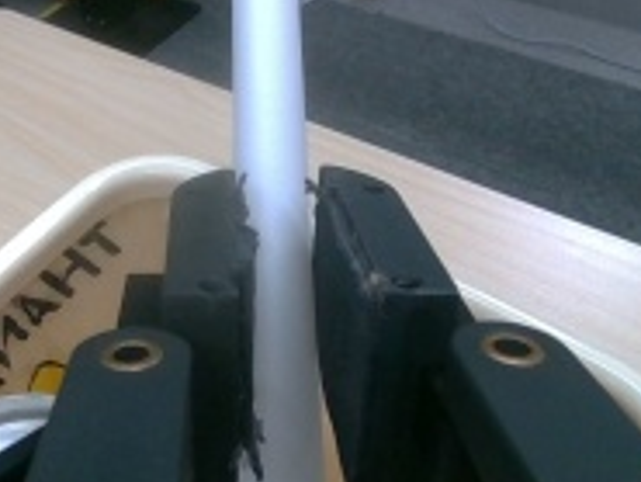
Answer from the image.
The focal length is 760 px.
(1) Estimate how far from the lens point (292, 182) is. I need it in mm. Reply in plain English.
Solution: The distance from the camera to point (292, 182) is 105 mm.
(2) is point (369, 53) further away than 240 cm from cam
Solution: no
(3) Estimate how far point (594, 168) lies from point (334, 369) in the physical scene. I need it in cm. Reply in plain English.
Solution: Point (594, 168) lies at a distance from point (334, 369) of about 140.7 cm.
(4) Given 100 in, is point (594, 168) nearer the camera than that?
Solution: yes
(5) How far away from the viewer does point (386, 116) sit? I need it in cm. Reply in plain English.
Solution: Point (386, 116) lies at roughly 148.5 cm from the camera.
